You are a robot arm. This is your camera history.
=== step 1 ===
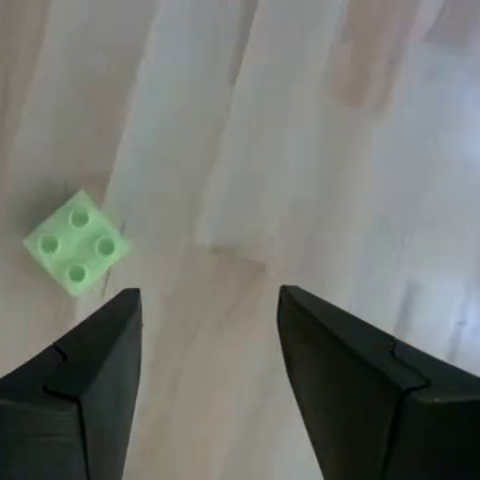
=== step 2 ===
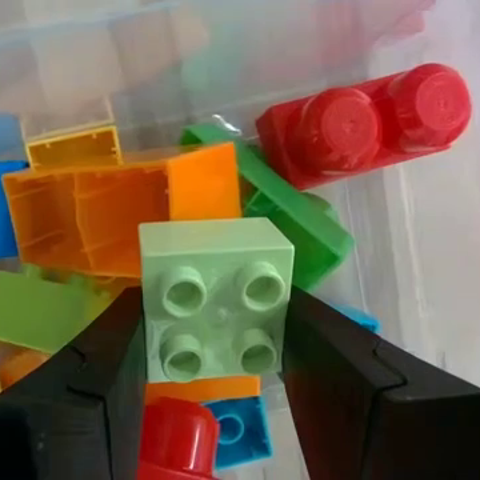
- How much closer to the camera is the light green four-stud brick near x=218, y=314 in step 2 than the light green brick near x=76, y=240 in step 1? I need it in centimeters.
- 8.5cm
